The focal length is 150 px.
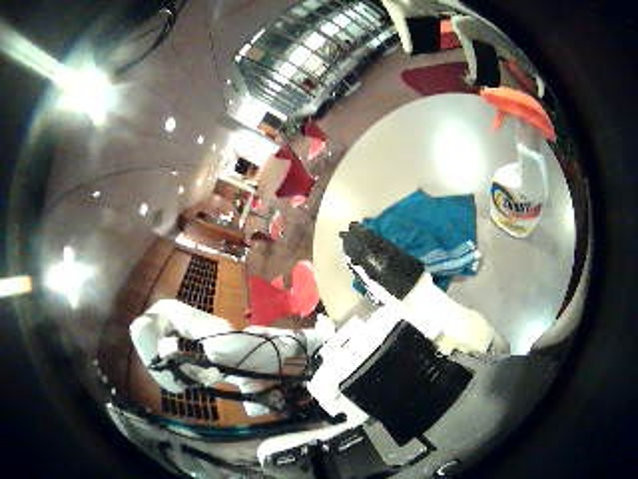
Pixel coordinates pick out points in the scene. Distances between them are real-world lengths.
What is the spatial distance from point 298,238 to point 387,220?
208.4 cm

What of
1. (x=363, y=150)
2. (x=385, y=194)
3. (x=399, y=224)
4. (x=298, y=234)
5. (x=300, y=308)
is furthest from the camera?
(x=298, y=234)

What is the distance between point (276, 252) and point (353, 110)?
128.65 inches

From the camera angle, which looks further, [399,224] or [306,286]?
[306,286]

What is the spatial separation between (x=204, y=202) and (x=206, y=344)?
6.419 metres

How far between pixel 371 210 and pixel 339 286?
0.276 meters

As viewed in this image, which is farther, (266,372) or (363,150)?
(363,150)

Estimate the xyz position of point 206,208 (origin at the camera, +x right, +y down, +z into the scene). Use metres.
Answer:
(-4.221, -1.040, 4.980)

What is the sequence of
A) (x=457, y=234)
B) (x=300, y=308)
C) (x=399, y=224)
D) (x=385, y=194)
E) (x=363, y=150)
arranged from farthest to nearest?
1. (x=300, y=308)
2. (x=363, y=150)
3. (x=385, y=194)
4. (x=399, y=224)
5. (x=457, y=234)

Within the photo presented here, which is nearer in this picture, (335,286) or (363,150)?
(335,286)

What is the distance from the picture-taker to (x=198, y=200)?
4872 mm

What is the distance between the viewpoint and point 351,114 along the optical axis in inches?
97.24

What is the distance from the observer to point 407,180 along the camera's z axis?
0.413m

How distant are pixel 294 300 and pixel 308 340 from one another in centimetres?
86.2

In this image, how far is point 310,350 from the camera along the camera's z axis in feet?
1.460

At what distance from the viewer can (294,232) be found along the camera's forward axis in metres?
2.606

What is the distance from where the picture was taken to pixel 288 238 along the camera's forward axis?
2729 millimetres

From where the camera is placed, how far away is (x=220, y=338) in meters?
0.264

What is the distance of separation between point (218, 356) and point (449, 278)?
525mm

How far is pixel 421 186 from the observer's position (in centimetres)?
37.1

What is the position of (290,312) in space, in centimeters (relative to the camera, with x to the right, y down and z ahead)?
(-23.2, 65.2, 121.2)

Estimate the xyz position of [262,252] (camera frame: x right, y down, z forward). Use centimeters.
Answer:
(-138.0, 41.6, 369.7)

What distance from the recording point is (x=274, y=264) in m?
2.874
